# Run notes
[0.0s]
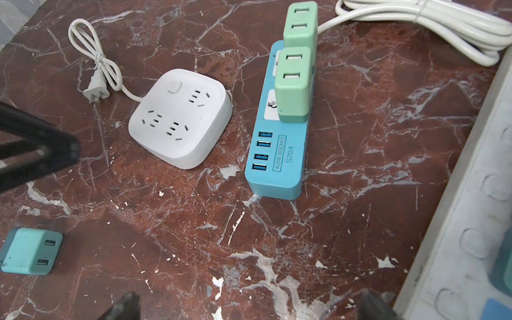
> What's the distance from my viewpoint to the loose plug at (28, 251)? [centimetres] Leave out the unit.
22
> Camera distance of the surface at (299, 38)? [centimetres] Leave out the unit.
20
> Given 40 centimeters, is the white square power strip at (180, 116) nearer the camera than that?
yes
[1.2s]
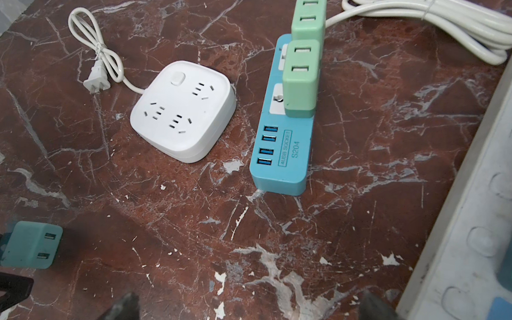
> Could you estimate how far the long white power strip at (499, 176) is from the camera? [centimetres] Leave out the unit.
17
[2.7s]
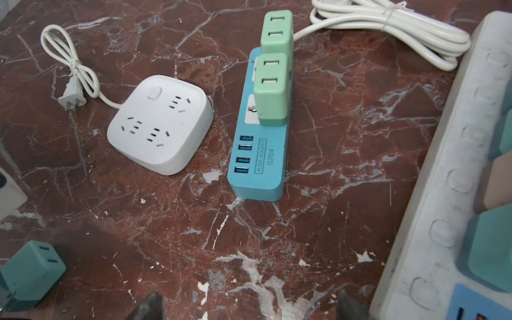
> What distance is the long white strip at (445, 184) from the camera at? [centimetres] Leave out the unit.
18
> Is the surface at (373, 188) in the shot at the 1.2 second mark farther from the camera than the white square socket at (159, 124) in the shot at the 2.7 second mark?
no
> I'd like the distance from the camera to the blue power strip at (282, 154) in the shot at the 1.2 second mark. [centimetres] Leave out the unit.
21
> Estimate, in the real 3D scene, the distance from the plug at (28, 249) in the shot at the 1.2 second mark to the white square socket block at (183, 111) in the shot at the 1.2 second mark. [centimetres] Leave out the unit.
19
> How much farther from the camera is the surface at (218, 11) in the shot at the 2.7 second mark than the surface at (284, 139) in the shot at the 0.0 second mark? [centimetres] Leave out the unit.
15
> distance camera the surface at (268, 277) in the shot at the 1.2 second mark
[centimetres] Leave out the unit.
20
